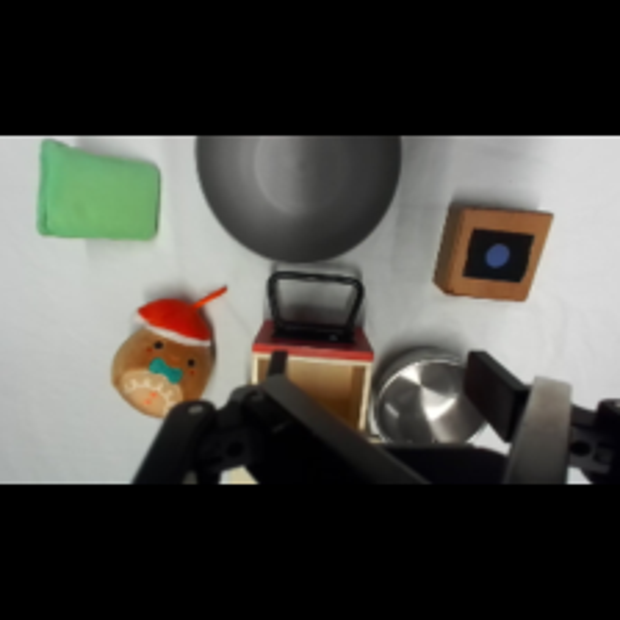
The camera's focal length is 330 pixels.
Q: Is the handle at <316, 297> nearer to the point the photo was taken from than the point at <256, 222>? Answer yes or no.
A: no
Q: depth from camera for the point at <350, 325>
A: 36.5 centimeters
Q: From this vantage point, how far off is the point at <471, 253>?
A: 33.3 centimeters
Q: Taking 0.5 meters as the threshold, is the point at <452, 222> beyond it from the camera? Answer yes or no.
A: no
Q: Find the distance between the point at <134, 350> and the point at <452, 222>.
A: 35.5 centimeters
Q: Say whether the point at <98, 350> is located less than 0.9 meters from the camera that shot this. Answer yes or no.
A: yes
